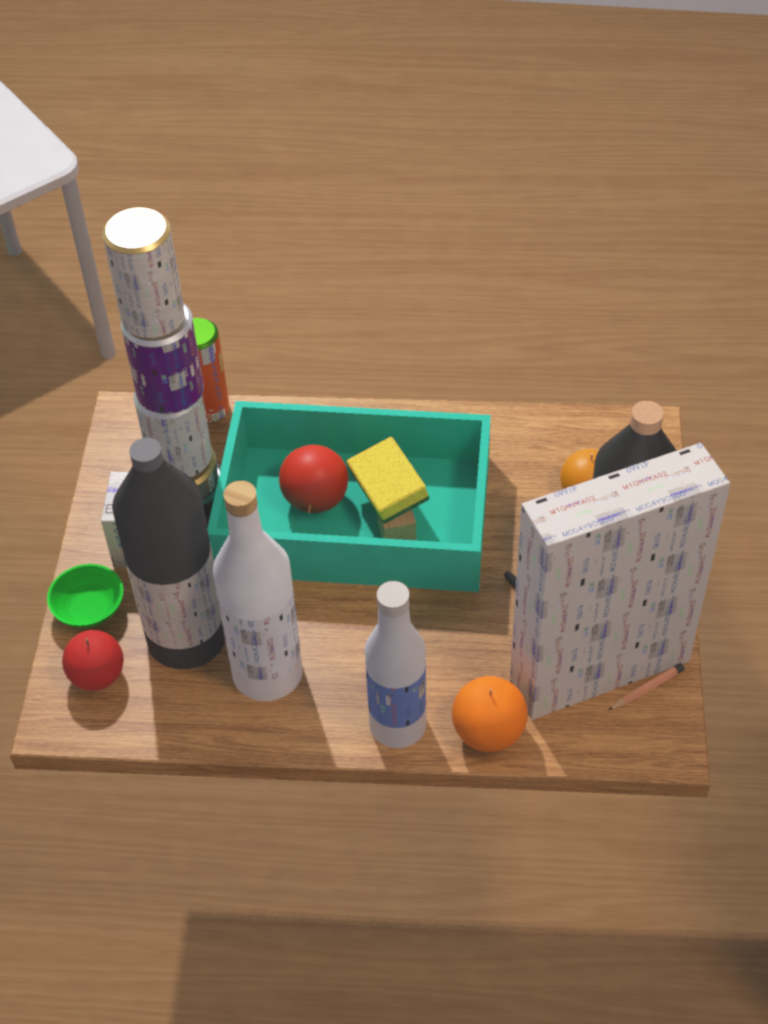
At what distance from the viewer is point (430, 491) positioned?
5.951 feet

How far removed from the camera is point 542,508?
1.413 metres

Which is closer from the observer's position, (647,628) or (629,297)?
(647,628)

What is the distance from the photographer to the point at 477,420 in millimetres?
1786

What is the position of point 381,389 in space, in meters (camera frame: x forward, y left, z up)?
(2.920, 0.005, 0.232)

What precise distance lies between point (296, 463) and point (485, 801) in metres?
0.838

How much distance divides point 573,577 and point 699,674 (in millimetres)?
285

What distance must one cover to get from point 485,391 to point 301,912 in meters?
1.085

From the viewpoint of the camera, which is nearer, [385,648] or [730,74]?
[385,648]

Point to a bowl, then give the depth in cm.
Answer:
(85,595), 173.1 cm

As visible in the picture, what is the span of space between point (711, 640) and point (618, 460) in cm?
112.2

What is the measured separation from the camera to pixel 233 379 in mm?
2947

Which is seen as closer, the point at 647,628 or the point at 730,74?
the point at 647,628

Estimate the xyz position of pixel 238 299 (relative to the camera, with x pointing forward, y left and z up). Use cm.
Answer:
(308.5, 29.1, 42.5)

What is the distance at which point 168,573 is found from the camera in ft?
5.038

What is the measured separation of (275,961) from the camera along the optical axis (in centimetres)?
221.8

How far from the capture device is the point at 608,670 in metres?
1.603

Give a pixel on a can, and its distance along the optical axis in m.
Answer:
[144, 272], 1.504 m

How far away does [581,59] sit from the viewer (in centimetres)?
355.8
